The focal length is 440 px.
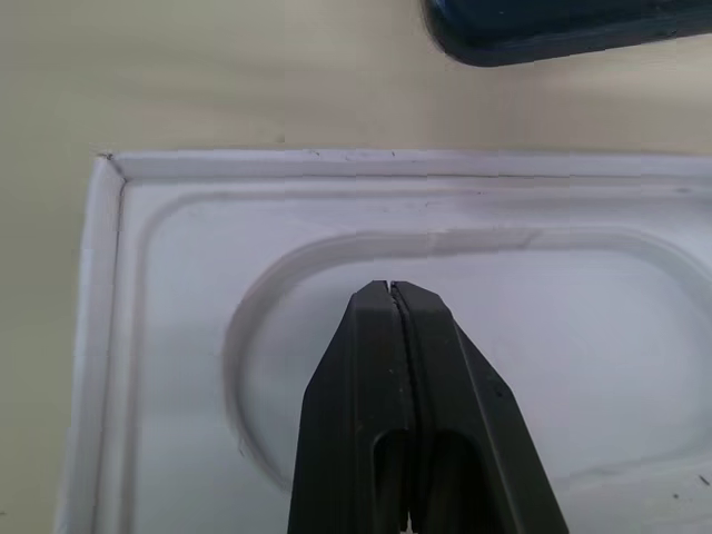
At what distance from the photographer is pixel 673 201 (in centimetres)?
12.9

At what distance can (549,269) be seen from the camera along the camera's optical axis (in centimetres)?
11.7

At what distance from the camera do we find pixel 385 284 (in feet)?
0.289

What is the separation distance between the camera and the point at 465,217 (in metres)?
0.114

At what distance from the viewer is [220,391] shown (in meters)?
0.089

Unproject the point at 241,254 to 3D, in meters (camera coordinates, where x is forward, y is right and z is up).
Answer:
(0.101, -0.025, 0.003)

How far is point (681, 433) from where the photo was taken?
102 mm

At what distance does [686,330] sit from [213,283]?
125mm

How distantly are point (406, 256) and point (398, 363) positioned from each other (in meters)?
0.049

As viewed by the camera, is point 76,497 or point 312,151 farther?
point 312,151

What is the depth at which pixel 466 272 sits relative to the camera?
11.2 cm

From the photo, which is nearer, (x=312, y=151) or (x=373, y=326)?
(x=373, y=326)

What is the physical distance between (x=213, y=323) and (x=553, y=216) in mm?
93

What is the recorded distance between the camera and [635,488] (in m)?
0.095

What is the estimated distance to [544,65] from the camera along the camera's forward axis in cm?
14.7

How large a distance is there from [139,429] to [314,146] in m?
0.085

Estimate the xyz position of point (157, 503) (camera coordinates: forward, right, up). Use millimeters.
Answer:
(79, -35, -43)

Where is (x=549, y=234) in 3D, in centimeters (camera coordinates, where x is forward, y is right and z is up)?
(11.9, 5.4, 0.9)

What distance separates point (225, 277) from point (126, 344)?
2.4cm

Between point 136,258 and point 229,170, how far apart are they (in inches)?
1.18

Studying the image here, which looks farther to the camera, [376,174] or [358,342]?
[376,174]
